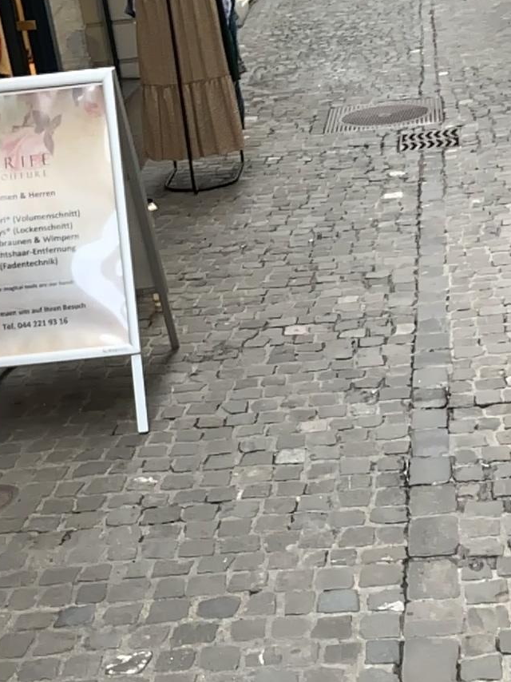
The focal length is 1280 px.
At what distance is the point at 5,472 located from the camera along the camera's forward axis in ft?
12.8

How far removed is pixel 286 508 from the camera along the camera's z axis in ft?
11.3

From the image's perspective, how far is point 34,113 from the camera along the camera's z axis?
13.5ft

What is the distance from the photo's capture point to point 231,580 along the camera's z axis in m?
3.11

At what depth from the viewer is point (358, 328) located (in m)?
4.67

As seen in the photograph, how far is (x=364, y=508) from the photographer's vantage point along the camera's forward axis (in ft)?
11.0

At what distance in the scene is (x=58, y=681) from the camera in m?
2.80

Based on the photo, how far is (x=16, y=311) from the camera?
4130 millimetres

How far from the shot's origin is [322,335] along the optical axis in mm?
4666
